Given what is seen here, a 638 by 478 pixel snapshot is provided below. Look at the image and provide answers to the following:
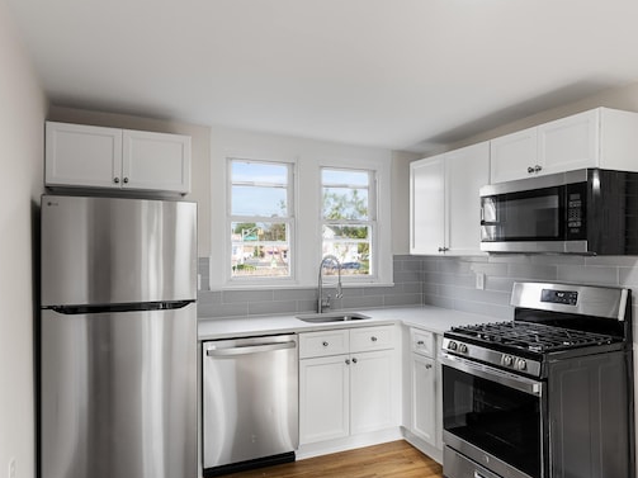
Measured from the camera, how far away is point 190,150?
10.7 ft

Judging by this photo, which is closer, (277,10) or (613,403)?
(277,10)

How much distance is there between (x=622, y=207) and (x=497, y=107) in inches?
39.0

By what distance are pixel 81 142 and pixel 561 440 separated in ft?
10.1

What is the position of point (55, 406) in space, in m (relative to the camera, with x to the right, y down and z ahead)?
(-1.34, 0.85, 2.40)

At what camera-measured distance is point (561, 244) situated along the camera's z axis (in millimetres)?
2496

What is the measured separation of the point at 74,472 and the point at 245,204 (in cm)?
212

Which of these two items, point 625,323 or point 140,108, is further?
point 140,108

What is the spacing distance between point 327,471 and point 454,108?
8.30ft

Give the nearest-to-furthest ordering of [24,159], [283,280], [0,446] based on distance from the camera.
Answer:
[0,446] < [24,159] < [283,280]

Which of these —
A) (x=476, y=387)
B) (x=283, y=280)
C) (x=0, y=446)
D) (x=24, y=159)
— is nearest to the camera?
(x=0, y=446)

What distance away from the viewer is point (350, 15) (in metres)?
1.85

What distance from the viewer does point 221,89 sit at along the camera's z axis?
8.95ft

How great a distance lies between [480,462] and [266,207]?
2400 millimetres

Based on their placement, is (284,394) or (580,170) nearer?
(580,170)

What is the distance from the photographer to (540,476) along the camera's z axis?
2.23m

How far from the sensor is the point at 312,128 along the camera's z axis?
11.7ft

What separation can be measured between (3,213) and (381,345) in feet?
8.14

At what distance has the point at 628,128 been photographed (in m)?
2.44

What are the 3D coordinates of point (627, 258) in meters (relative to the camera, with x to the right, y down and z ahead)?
(1.71, 0.11, 2.53)

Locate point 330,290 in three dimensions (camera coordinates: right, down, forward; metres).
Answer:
(0.10, 0.45, 4.01)

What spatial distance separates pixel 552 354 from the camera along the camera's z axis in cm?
226

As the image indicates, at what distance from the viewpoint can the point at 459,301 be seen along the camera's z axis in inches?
154
